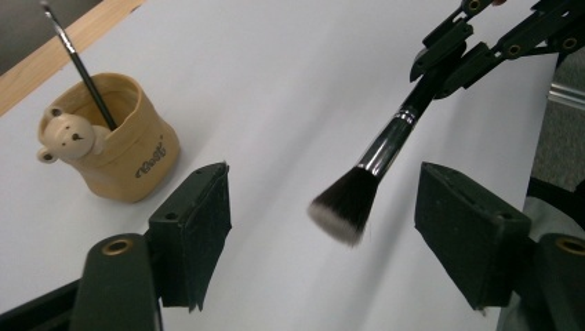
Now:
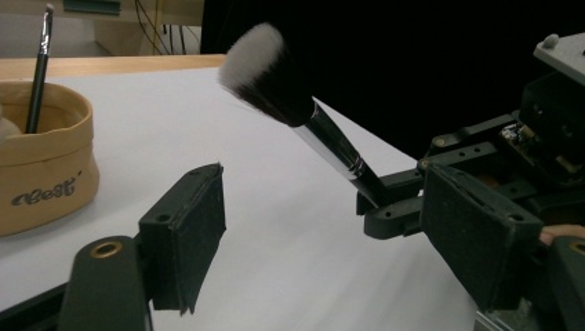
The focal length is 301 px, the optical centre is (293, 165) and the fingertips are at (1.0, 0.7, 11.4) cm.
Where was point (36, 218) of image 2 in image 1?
[155, 179]
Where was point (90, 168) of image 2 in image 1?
[165, 129]
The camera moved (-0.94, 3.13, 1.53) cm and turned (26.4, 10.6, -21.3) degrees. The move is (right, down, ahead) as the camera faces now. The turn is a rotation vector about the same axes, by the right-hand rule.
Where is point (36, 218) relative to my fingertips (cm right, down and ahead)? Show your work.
Same point in image 1: (155, 179)
Lens distortion: small
Without the rotation = (155, 179) rotated by (-26.4, -10.6, 21.3) degrees = (39, 260)
Shift in y = 260 - 218 = 42 px
Pixels from centre = 260 - 165 = 95 px
Depth = (focal length · move down - pixels from centre · move ahead) / shift = (301 · 3.13 - 95 · 1.53) / 42 = (942.13 - 145.35) / 42 = 796.78 / 42 = 19.0 cm
Right of the camera ≈ -16.4 cm
Down from the camera ≈ 3.4 cm
From the fingertips = (right, down, depth) - fingertips = (-16.4, 3.4, 19.0) - (1.0, 0.7, 11.4) = (-17.4, 2.7, 7.6) cm
Is that point where the fingertips would close? no
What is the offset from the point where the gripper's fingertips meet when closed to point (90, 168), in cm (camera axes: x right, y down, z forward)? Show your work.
Same point in image 1: (165, 129)
Lens distortion: small
Without the rotation = (165, 129) rotated by (-26.4, -10.6, 21.3) degrees = (89, 210)
Shift in y = 210 - 168 = 42 px
Pixels from centre = 210 - 165 = 45 px
Depth = (focal length · move down - pixels from centre · move ahead) / shift = (301 · 3.13 - 45 · 1.53) / 42 = (942.13 - 68.85) / 42 = 873.28 / 42 = 20.8 cm
Right of the camera ≈ -14.2 cm
Down from the camera ≈ 0.2 cm
From the fingertips = (right, down, depth) - fingertips = (-14.2, 0.2, 20.8) - (1.0, 0.7, 11.4) = (-15.2, -0.5, 9.4) cm
Is that point where the fingertips would close? no
